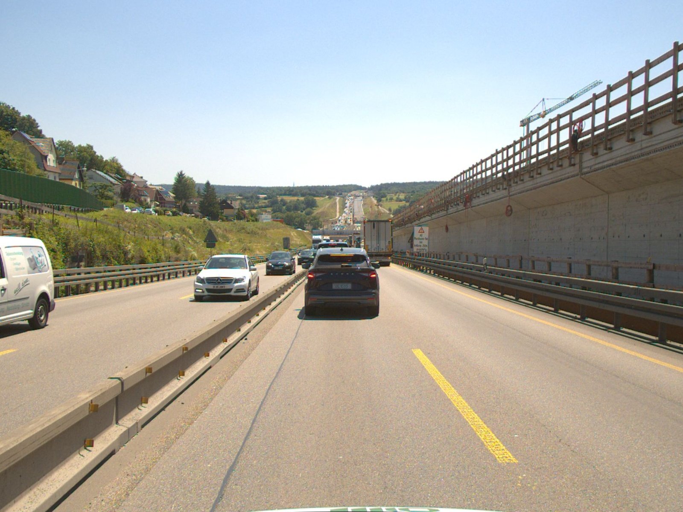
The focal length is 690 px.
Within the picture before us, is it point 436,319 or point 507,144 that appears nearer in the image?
point 436,319

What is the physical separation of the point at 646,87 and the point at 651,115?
71 centimetres

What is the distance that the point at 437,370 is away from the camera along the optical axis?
8.89 metres

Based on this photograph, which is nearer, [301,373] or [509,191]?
[301,373]

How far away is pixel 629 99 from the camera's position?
19119mm

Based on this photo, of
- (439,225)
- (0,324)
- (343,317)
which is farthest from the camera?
(439,225)

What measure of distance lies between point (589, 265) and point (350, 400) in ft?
54.2

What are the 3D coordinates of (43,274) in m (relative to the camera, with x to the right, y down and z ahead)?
(-6.16, 0.36, 14.31)

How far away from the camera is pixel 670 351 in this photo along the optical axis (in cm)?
1082

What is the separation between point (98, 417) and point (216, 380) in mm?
3222

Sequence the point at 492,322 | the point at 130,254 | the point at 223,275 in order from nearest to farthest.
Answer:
the point at 492,322, the point at 223,275, the point at 130,254

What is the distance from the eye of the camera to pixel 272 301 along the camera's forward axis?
1916 cm

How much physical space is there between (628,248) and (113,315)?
616 inches

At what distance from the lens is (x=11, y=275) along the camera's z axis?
41.6 feet

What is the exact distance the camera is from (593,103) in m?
21.8

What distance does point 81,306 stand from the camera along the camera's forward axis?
19508 mm

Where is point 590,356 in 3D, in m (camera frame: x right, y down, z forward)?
(3.70, 1.41, 10.20)

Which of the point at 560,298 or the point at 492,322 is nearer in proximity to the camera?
the point at 492,322

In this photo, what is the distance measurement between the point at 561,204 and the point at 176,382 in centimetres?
2407

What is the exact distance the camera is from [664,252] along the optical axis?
1950 cm

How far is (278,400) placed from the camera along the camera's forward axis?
7.09 meters

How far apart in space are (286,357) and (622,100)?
14358 millimetres

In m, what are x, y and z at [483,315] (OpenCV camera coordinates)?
(3.41, 1.36, 16.46)
